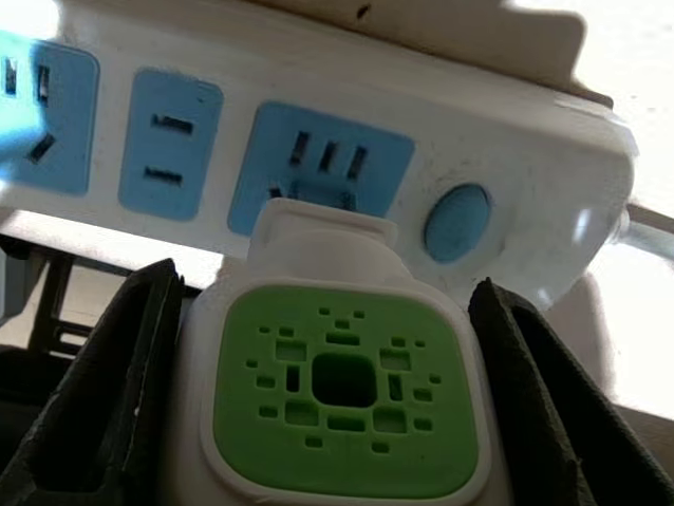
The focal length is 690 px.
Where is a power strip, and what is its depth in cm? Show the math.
Pixel: (80, 90)
Endpoints: (207, 249), (259, 8)
Size in the image = √((259 − 207)² + (249 − 8)²) = 247 px
Real size ≈ 5.5 cm
Distance from the camera = focal length × real size ÷ size in the image = 690 × 5.5 ÷ 247 = 15.4 cm
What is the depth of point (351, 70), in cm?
14.3
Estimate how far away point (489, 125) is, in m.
0.14
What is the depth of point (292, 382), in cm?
8.6
